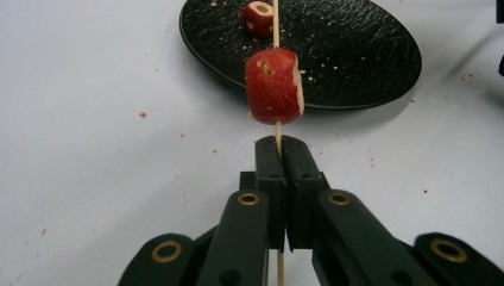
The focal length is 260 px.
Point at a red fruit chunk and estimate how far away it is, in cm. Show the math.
Location: (275, 98)
Edge pixels: (268, 49), (278, 121)
Size in pixels = sqrt((278 - 268)**2 + (121 - 49)**2) = 73 px
Real size ~ 2.4 cm
Distance = focal length * real size / size in pixels = 260 * 2.4 / 73 = 8.5 cm
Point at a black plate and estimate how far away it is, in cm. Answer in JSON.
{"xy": [354, 45], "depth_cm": 23.8}
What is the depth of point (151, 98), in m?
0.184
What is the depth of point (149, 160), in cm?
15.4
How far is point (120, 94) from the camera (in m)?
0.183
